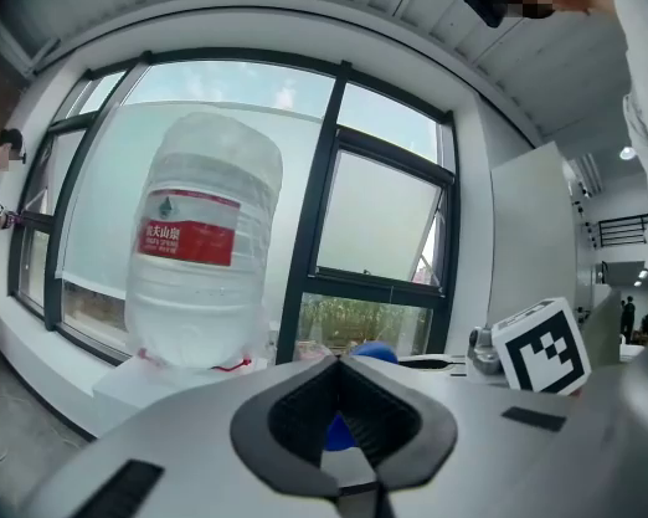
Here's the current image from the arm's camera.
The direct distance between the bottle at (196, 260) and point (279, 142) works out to 99.4 centimeters.
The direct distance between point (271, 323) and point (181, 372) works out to 65.6 centimeters.
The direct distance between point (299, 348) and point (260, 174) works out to 96.8 centimeters.
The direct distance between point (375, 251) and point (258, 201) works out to 93.5 centimeters.
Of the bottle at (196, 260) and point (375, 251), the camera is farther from point (375, 251).
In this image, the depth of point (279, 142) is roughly 97.1 centimeters.
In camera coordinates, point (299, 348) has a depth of 101.0 centimeters.
